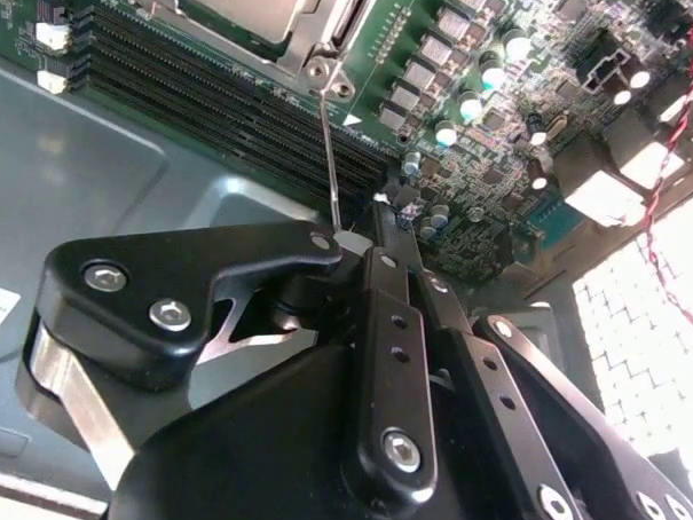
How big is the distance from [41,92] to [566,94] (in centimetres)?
21.8

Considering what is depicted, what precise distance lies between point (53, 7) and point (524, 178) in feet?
0.64

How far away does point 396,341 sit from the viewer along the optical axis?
8.6 cm

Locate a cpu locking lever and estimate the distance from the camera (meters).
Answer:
[330, 158], 0.196 meters

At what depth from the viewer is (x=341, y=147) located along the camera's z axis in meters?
0.20

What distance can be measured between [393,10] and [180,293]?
0.13 metres

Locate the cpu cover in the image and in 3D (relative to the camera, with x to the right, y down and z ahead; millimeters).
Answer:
[325,25], at (-7, -83, 159)

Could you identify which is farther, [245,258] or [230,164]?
[230,164]

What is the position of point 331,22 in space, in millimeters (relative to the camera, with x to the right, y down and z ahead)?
(-5, -84, 158)

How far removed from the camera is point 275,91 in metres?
0.19

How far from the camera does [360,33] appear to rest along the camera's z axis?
16.5cm

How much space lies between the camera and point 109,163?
7.51 inches

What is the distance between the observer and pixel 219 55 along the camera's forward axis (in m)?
0.18

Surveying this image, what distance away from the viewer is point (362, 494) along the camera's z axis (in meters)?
0.06

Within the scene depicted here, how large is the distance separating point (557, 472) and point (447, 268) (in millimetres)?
177

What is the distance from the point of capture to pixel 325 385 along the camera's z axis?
0.257 feet

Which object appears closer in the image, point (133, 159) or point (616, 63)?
point (616, 63)

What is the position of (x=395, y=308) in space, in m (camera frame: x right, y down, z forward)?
(0.010, 0.010, 0.097)
